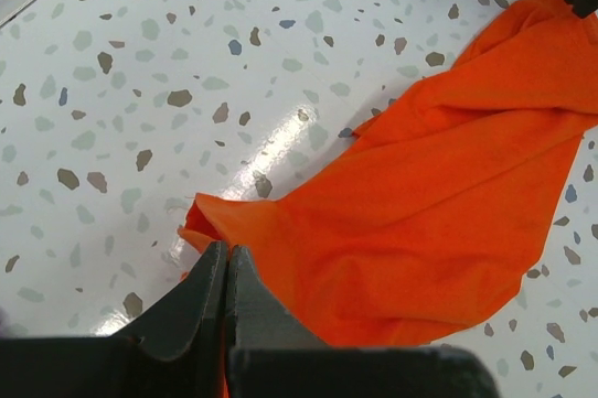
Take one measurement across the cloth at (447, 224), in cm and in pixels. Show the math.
Actual size ≈ 18.7 cm
Endpoints: (381, 114), (498, 308)
Size in the image = √((498 - 381)² + (308 - 114)²) = 227 px
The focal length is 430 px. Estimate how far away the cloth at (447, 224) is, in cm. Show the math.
Depth = focal length · actual size / size in the image = 430 · 18.7 / 227 = 35.4 cm
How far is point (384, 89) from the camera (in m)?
0.40
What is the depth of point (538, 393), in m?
0.36
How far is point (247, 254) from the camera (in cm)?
13.0
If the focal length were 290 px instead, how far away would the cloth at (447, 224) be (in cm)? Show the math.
Depth = focal length · actual size / size in the image = 290 · 18.7 / 227 = 23.9 cm
